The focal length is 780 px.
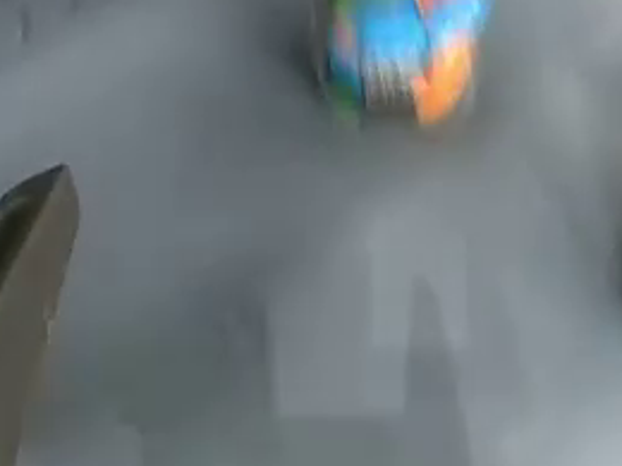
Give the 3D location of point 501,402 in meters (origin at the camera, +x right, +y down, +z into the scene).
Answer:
(0.062, 0.055, 0.246)

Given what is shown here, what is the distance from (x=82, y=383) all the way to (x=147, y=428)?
2.8 centimetres

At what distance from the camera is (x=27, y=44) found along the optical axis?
331 mm

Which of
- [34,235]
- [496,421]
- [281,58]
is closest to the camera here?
[34,235]

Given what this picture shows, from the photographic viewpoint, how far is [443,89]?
0.965 feet

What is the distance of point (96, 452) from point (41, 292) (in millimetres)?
145

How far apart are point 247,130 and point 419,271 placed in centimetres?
9.0

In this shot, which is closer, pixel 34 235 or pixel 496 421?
pixel 34 235

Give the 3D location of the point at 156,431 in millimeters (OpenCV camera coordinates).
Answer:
(-49, 64, 246)

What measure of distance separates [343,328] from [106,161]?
0.115m

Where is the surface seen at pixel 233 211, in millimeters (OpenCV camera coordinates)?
(-28, -7, 286)

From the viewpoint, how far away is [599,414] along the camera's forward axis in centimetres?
24.3

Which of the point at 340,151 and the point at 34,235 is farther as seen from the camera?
the point at 340,151

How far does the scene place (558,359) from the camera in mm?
253

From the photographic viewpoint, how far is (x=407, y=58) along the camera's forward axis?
0.274 m

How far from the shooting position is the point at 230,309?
0.267 m

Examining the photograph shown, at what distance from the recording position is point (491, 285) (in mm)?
267

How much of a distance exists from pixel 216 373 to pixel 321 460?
0.148 feet

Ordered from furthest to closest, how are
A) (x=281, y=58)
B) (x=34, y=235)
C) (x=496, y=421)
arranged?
(x=281, y=58)
(x=496, y=421)
(x=34, y=235)

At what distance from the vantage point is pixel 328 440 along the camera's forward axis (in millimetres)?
243

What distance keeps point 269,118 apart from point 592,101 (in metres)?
0.130

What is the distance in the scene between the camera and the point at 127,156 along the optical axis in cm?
30.1
